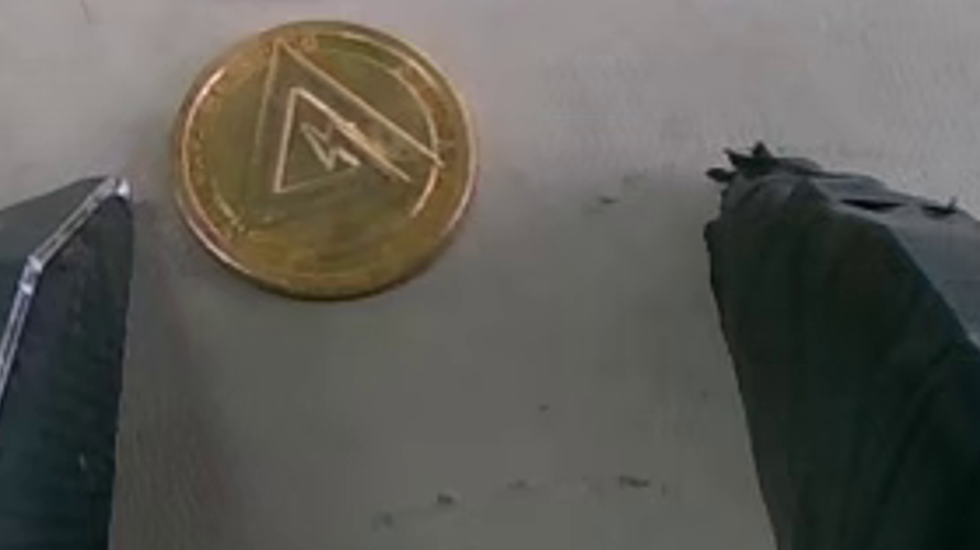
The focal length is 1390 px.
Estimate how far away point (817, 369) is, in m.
0.086
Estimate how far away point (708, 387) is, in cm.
9.7
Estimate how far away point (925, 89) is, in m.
0.108
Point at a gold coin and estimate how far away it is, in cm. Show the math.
Location: (323, 145)
Edge pixels: (176, 159), (474, 159)
Size in the image = 474 - 176 = 298 px
True size ≈ 2.3 cm
Distance = focal length · true size / size in the image = 1390 · 2.3 / 298 = 10.7 cm
